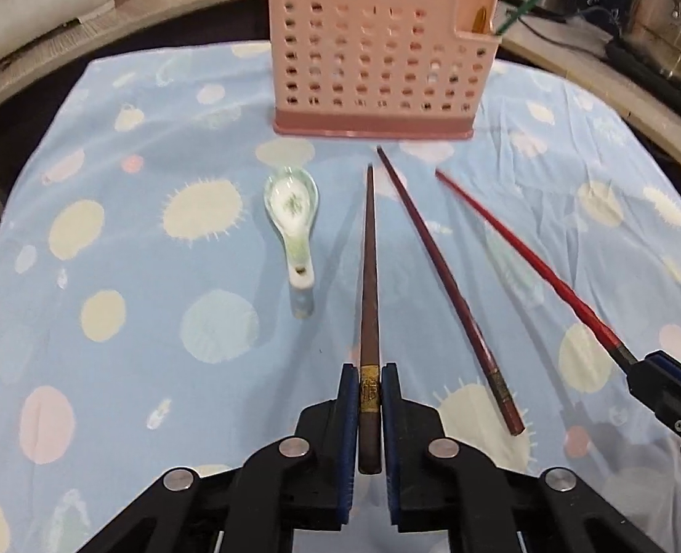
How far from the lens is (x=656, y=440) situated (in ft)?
0.547

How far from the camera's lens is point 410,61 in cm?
26.2

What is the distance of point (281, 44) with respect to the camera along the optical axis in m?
0.249

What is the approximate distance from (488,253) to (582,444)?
5.66 inches

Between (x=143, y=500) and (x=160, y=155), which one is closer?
(x=143, y=500)

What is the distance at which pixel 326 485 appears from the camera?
0.071 metres

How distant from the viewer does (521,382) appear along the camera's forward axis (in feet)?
0.650

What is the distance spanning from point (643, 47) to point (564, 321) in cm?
67.1

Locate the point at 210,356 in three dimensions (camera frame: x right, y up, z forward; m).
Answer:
(-0.073, -0.044, 0.200)

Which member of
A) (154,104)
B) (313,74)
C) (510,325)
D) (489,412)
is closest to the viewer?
(489,412)

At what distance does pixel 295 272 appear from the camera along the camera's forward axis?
19.8 centimetres

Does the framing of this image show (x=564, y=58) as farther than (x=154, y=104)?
Yes

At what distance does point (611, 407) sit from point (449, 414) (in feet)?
0.371

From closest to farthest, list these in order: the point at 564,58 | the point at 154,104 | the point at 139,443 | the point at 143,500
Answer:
the point at 143,500
the point at 139,443
the point at 154,104
the point at 564,58

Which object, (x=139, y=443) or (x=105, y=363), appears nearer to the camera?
(x=139, y=443)

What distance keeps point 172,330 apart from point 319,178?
0.505 feet

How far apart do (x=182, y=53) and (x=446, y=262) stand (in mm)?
388

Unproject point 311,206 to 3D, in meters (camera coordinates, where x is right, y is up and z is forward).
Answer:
(-0.021, 0.048, 0.260)

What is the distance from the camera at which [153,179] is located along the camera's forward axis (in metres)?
0.274

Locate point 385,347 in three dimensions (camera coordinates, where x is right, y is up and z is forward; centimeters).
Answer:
(2.5, -3.9, 20.8)

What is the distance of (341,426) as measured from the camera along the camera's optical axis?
0.088 m

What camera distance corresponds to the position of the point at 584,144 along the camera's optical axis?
0.336m

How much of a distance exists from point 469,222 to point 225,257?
0.173m
